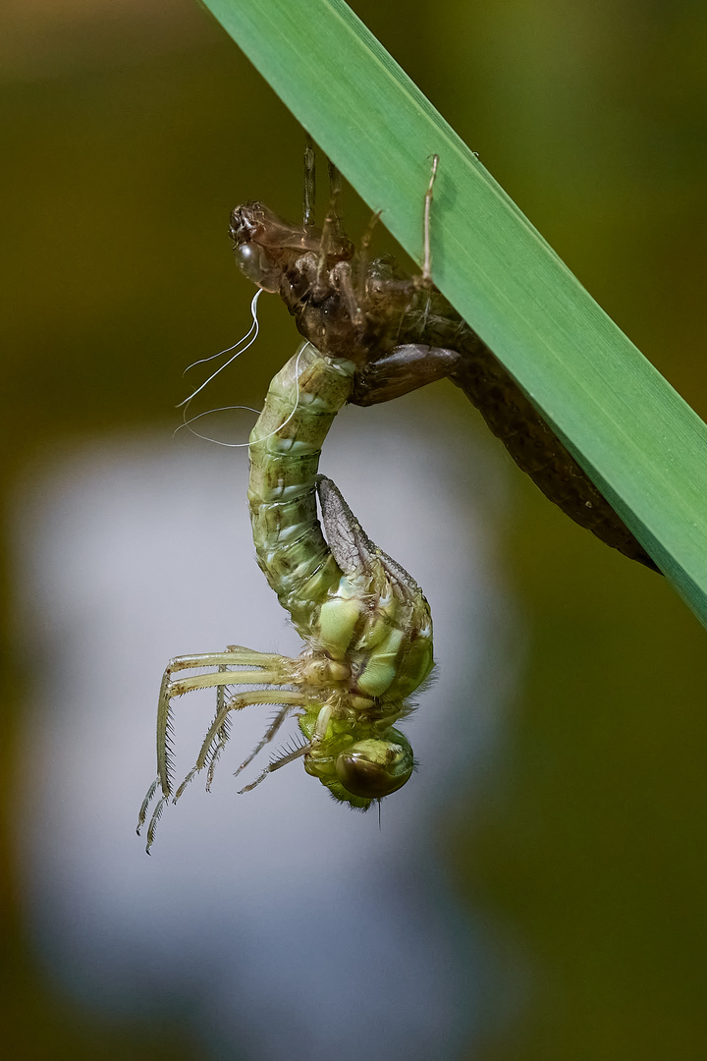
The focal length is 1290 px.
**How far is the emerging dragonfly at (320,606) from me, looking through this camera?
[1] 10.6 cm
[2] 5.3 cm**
1

